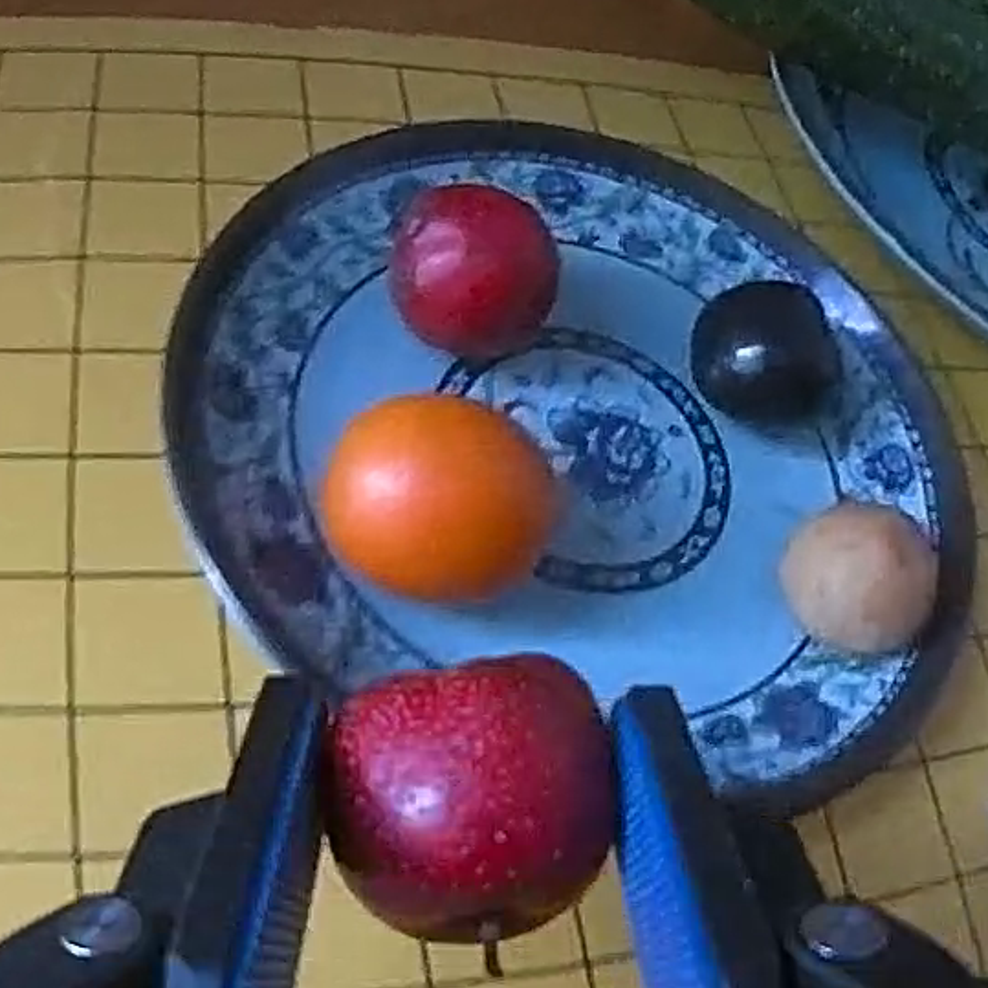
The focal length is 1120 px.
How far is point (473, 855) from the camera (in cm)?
10.2
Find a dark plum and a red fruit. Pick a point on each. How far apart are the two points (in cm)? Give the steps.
Dark plum: at (763, 352), depth ≈ 19.6 cm
Red fruit: at (473, 266), depth ≈ 18.6 cm
Gap in the image plane ≈ 5.4 cm
Depth gap = 19.6 − 18.6 = 1.0 cm
Distance = √(gap in the image plane² + depth gap²) = √(5.4² + 1.0²) = 5.5 cm
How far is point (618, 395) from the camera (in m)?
0.209
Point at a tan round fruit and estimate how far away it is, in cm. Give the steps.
Pixel: (858, 578)
Edges: (848, 656), (870, 505)
Span in pixels = √((870 − 848)² + (656 − 505)²) = 153 px
Real span ≈ 2.5 cm
Distance from the camera = focal length × real span / span in pixels = 1120 × 2.5 / 153 = 18.3 cm
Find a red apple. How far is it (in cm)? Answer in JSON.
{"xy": [470, 789], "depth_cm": 10.3}
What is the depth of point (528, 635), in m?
0.175
